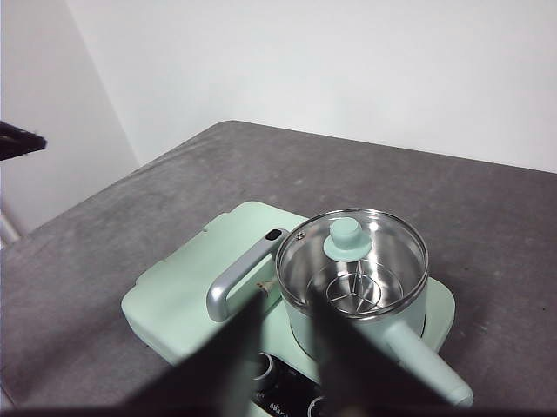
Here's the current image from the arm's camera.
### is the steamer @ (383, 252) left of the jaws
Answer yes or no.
no

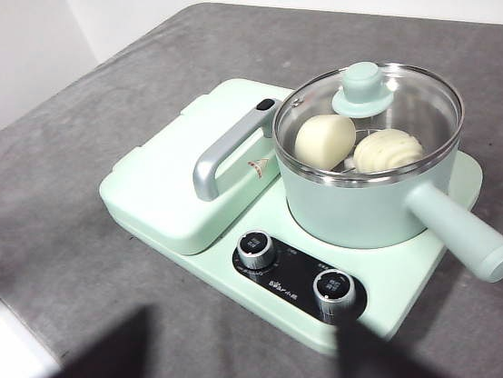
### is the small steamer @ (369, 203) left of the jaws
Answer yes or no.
no

